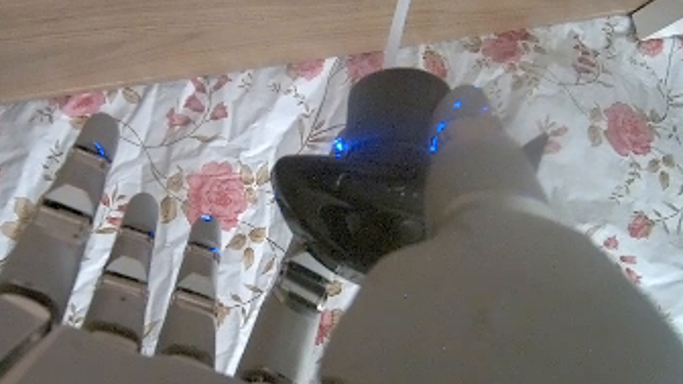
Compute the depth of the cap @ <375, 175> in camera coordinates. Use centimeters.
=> Close to 12.8cm.
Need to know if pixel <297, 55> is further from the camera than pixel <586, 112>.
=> No
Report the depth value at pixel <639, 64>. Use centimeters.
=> It's 85.5cm away.
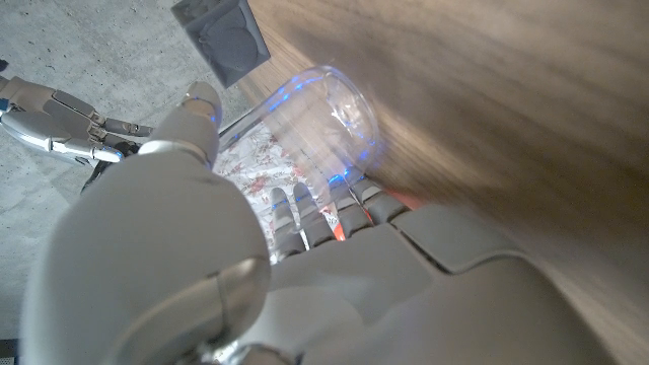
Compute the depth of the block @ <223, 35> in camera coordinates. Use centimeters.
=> Close to 19.2cm.
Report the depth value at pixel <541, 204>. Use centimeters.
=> It's 6.5cm away.
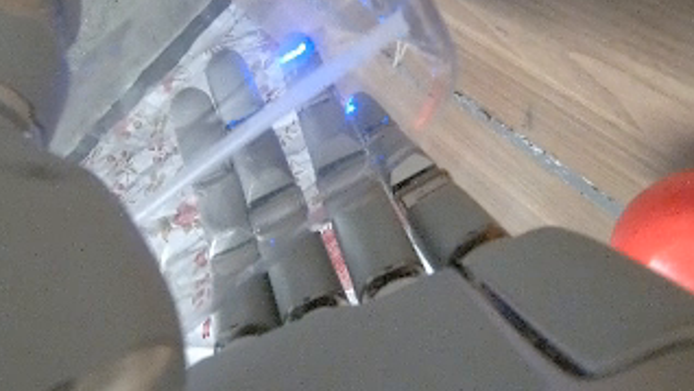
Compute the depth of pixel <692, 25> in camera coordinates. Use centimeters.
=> Close to 14.2cm.
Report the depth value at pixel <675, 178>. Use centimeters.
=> It's 16.5cm away.
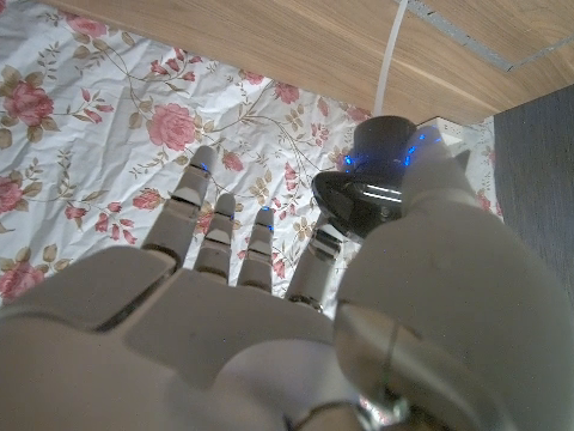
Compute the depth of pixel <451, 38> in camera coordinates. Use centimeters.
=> Close to 50.7cm.
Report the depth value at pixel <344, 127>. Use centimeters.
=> It's 68.2cm away.
